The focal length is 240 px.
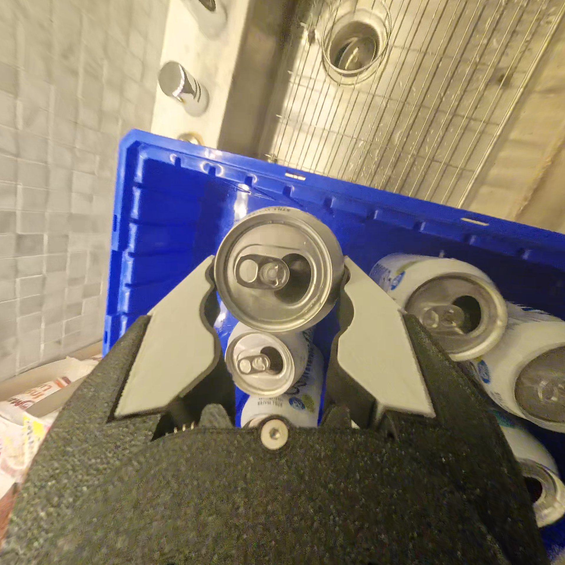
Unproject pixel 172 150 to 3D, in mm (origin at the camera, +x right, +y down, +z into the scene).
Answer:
(-86, -104, 186)

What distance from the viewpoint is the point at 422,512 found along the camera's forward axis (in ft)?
0.136

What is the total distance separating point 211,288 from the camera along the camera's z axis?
104 mm

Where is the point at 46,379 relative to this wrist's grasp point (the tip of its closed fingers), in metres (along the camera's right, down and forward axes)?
(-0.357, 0.161, 0.205)

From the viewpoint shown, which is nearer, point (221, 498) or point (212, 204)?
point (221, 498)

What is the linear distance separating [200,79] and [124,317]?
1.183 ft

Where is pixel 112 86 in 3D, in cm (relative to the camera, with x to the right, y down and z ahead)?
(-22.5, -26.1, 31.5)

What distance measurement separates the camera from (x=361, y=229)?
255 mm

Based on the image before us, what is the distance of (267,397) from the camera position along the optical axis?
6.93 inches

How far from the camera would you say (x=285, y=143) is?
50.4 centimetres

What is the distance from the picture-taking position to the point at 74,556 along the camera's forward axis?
1.45 inches

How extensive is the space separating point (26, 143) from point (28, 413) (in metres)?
0.299

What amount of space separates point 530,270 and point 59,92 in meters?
0.532

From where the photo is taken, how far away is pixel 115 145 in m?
0.346

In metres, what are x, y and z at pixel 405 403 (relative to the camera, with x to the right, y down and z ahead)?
(0.032, 0.032, 0.062)

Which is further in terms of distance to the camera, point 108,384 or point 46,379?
point 46,379

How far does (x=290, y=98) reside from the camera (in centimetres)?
48.5

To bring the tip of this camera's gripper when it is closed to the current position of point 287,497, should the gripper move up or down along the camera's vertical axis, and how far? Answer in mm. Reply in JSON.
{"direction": "down", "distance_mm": 53}

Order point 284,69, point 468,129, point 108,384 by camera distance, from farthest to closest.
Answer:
point 284,69 > point 468,129 > point 108,384

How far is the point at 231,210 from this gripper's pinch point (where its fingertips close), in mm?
166

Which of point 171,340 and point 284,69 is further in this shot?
point 284,69

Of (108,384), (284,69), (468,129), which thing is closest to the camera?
(108,384)

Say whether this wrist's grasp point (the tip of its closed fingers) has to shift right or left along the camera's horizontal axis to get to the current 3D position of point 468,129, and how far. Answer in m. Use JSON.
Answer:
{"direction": "right", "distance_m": 0.336}

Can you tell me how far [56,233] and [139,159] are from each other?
21.4cm

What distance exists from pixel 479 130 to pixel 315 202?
462 mm

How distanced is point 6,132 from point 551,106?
74.9 cm

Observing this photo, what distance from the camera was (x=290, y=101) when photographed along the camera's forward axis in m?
0.486
